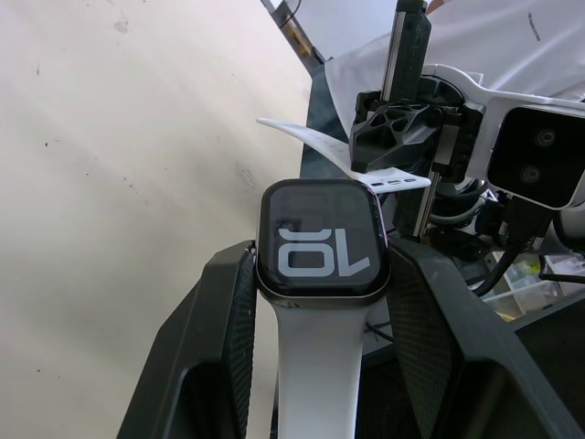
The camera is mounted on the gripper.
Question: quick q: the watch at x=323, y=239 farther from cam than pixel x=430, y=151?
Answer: No

